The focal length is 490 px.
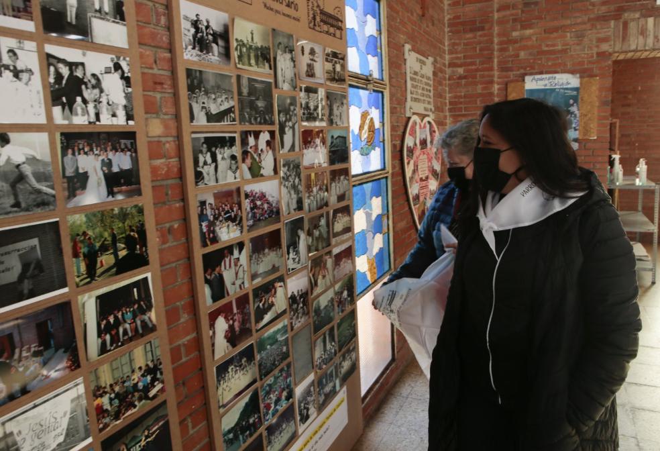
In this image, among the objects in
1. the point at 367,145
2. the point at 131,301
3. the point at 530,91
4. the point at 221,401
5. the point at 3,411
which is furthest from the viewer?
the point at 530,91

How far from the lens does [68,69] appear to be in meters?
1.18

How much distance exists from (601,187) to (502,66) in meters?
4.36

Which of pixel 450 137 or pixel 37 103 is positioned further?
pixel 450 137

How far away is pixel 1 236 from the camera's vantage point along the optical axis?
1.06 m

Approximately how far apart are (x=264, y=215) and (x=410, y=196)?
7.11 feet

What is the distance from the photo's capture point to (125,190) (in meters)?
1.35

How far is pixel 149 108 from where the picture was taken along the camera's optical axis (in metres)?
1.46

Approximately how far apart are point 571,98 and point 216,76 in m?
4.81

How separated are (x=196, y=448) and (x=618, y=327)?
4.58 feet

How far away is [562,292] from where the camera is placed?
1.47m

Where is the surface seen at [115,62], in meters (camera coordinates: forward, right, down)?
(1.30, -0.57, -0.43)

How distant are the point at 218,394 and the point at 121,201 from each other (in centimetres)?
78

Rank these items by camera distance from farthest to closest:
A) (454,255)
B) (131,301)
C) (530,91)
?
(530,91), (454,255), (131,301)

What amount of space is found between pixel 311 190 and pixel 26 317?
136 centimetres

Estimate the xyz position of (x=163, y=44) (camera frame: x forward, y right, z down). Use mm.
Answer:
(1500, -509, -554)

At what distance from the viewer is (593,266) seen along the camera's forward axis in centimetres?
142

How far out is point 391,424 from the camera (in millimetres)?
3186

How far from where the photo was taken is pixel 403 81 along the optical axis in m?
3.81

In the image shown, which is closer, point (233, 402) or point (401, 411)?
point (233, 402)

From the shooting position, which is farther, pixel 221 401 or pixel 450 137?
pixel 450 137

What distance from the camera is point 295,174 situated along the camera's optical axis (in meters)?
2.12

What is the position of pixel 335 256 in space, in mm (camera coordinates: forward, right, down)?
(2545, 26, 159)
